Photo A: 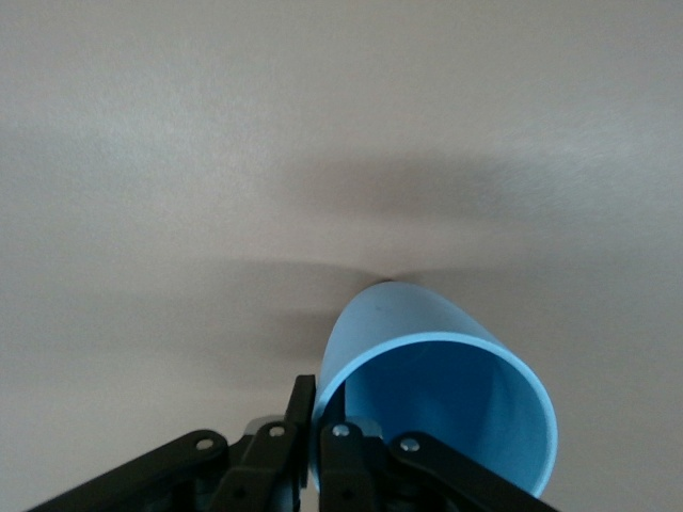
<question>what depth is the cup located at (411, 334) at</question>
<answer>11.7 cm</answer>
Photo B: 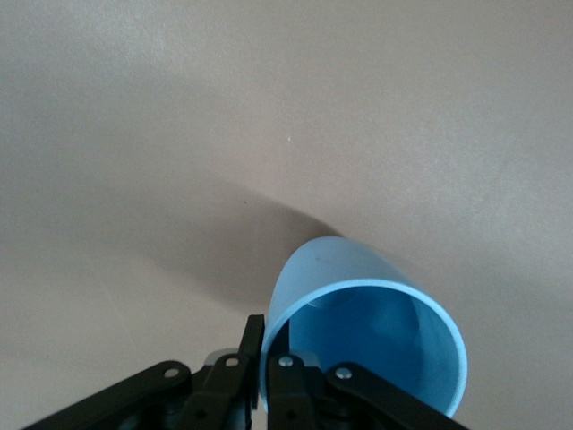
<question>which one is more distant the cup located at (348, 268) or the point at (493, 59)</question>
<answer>the point at (493, 59)</answer>
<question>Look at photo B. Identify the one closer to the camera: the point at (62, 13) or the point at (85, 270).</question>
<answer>the point at (62, 13)</answer>
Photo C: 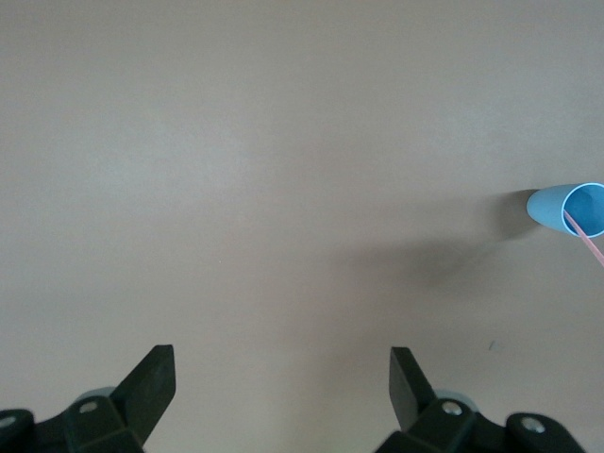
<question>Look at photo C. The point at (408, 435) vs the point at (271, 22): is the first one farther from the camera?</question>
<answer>no</answer>
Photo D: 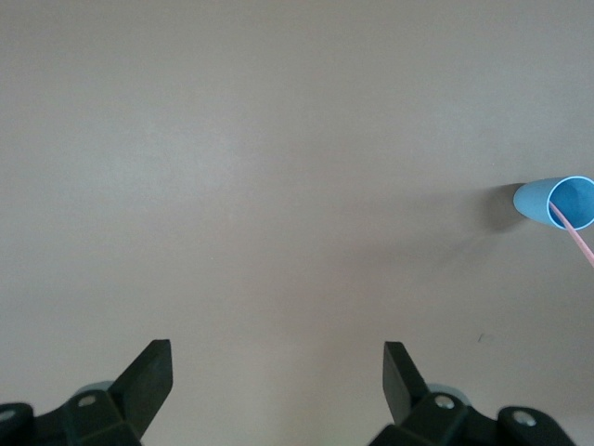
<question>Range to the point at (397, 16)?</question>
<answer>56.7 cm</answer>
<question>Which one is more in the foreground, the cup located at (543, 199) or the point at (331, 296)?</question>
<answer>the cup located at (543, 199)</answer>
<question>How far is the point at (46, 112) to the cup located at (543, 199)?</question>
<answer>78.6 cm</answer>
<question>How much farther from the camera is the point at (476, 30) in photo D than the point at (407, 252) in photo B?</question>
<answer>34.9 cm</answer>
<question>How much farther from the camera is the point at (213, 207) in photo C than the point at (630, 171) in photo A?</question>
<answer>39.1 cm</answer>
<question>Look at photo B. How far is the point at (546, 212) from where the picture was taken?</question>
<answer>21.3 cm</answer>
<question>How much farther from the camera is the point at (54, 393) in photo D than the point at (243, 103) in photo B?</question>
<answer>45.6 cm</answer>
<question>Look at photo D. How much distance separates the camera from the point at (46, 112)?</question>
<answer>58.7 cm</answer>
